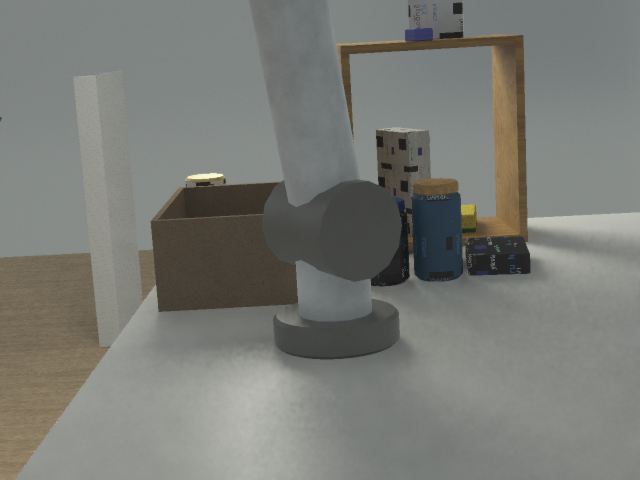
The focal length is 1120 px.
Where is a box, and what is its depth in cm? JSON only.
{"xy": [497, 256], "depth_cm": 154.2}
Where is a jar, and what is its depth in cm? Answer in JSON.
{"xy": [437, 229], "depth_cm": 150.8}
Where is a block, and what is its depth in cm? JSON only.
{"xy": [418, 34], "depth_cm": 170.1}
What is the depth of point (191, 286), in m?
1.445
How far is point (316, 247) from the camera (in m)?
1.178
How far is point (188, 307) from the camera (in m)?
1.450
